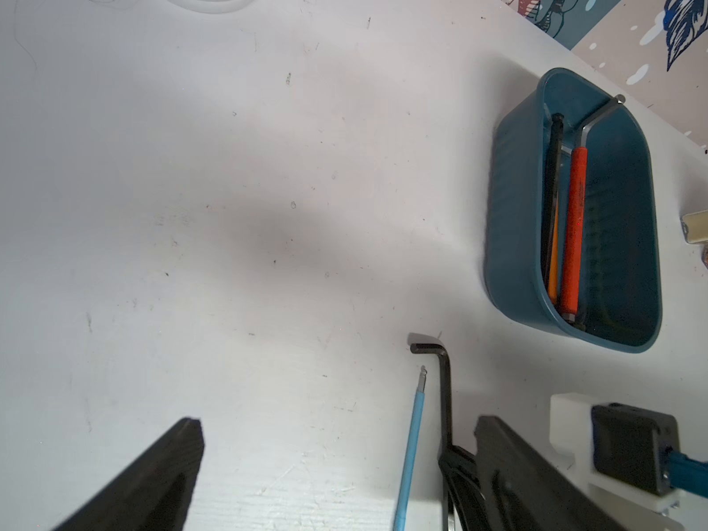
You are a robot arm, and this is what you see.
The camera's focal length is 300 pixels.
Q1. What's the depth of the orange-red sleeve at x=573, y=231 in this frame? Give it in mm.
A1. 321mm

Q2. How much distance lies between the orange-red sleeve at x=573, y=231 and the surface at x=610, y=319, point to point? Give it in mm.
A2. 90mm

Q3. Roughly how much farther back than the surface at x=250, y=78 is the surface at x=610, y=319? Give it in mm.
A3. 68mm

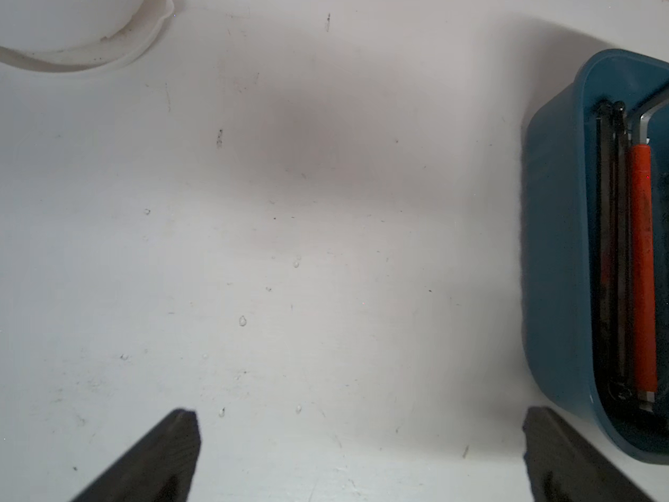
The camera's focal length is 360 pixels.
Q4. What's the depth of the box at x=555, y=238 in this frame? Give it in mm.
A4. 224mm

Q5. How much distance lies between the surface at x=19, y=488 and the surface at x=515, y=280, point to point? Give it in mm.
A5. 314mm

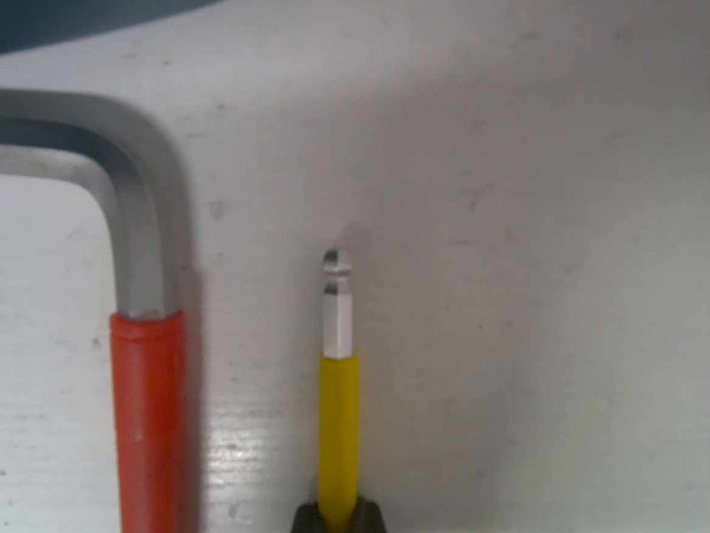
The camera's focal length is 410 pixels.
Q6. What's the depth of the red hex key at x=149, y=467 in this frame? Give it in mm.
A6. 73mm

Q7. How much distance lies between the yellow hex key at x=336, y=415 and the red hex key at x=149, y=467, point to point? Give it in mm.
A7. 36mm

